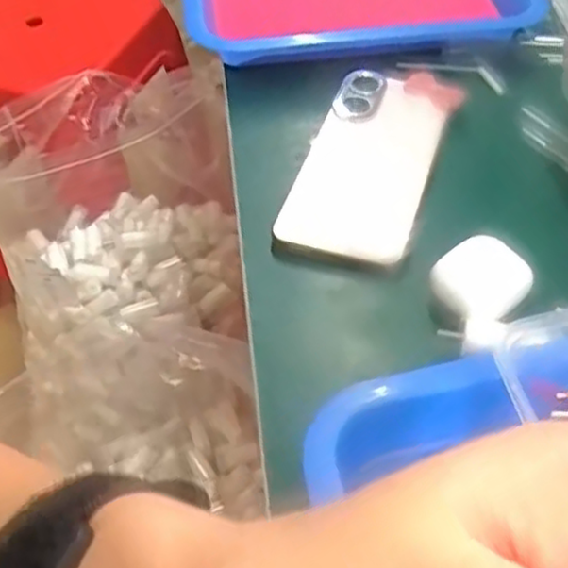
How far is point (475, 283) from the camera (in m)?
0.37
